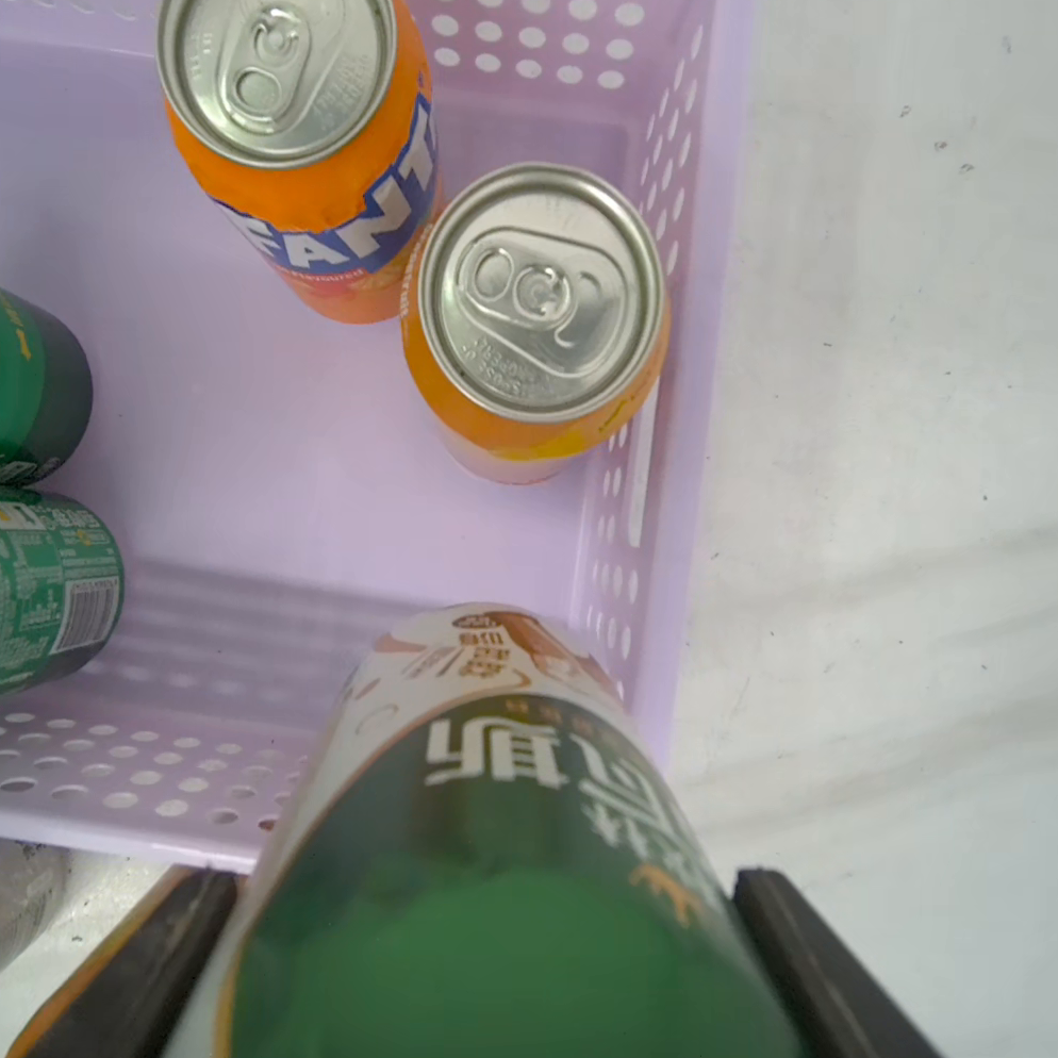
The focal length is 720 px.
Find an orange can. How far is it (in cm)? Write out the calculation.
Position in the image: (295, 75)
Edge pixels: (177, 143), (431, 94)
Span in the image = √((431 − 177)² + (143 − 94)²) = 259 px
Real span ≈ 5.9 cm
Depth = focal length × real span / span in the image = 720 × 5.9 / 259 = 16.4 cm
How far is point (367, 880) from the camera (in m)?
0.07
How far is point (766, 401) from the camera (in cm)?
27.2
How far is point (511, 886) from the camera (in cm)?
6.6
